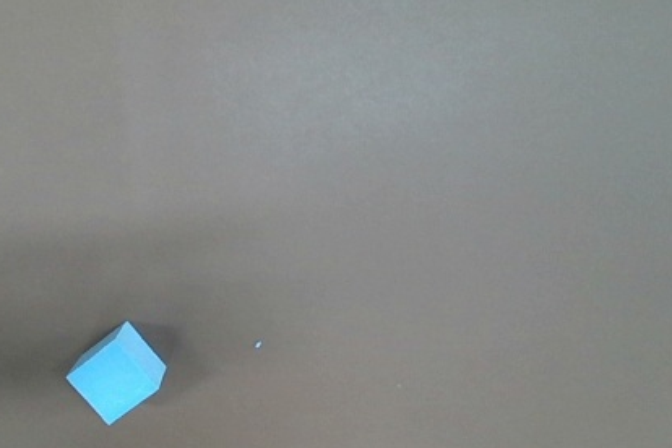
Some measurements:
The estimated width of the loose blue block @ (117,370) is 7.5 centimetres.
